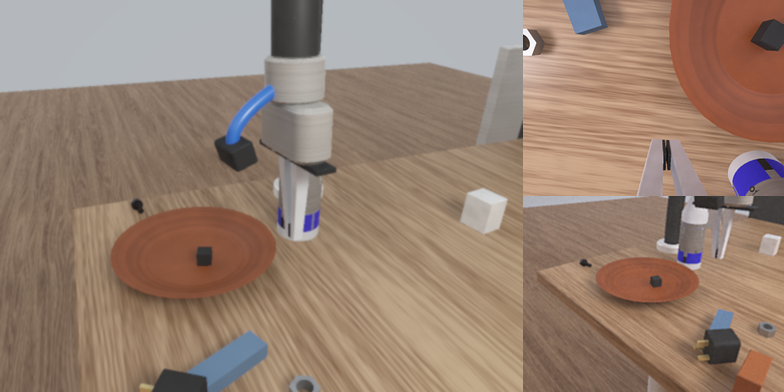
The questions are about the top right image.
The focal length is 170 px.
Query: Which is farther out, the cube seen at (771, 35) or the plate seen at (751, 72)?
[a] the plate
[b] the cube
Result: a
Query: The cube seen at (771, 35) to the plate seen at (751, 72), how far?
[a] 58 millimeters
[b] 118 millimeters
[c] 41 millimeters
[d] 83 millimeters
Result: c
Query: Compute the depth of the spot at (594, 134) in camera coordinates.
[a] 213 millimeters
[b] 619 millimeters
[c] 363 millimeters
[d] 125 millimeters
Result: a
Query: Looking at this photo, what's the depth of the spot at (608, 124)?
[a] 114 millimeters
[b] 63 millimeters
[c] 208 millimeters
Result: c
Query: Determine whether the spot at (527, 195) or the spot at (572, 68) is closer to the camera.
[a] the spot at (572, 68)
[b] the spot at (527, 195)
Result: a
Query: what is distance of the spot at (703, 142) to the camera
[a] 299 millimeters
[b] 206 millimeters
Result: b
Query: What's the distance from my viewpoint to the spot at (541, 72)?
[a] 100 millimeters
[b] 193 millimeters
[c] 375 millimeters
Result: b
